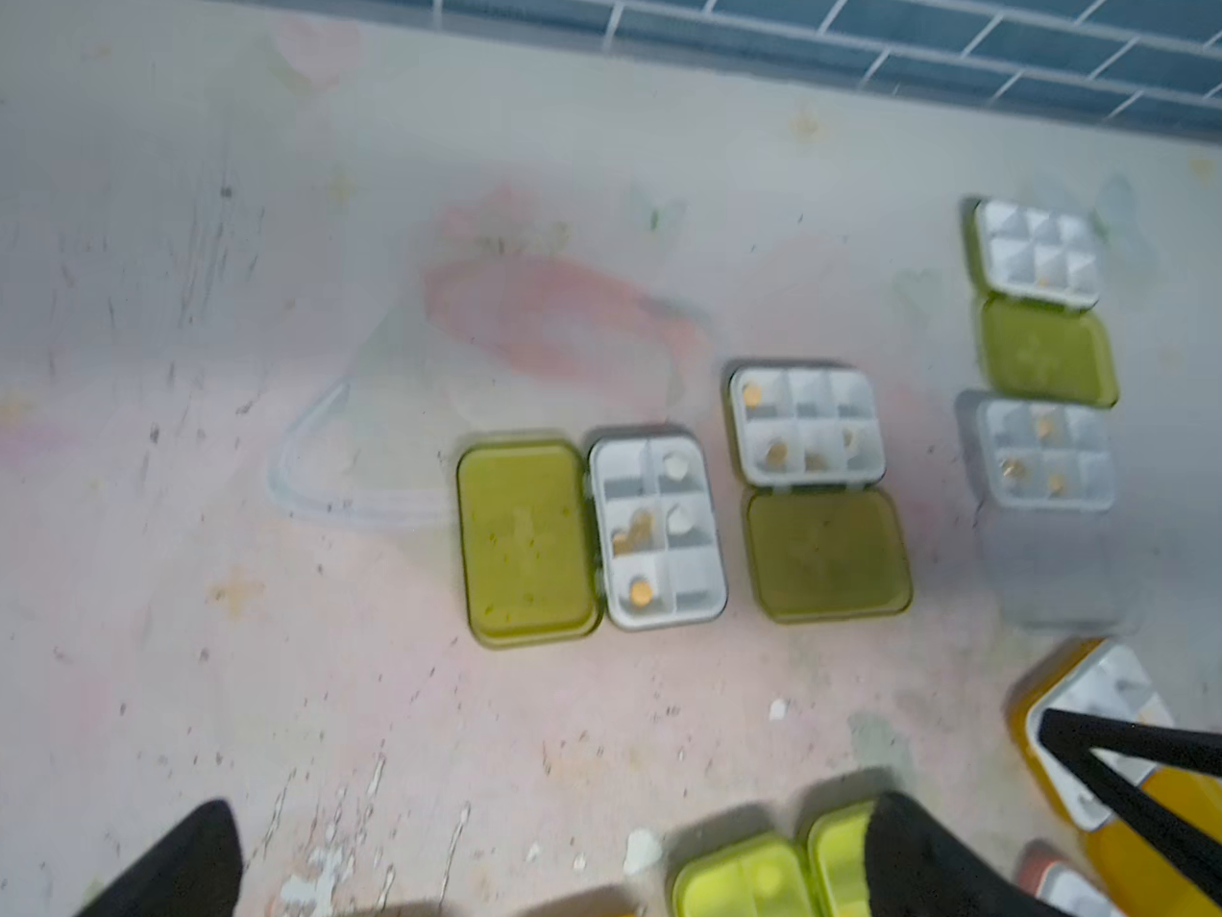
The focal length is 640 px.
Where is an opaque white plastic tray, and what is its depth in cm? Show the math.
Location: (659, 532)
Endpoints: (600, 536), (715, 521)
Span in the image = sqrt((715 - 600)^2 + (536 - 521)^2) = 116 px
Real span: about 6.3 cm
Depth = focal length * real span / span in the image = 640 * 6.3 / 116 = 34.8 cm
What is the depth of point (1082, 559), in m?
0.407
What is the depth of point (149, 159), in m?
0.351
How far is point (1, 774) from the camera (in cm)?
26.9
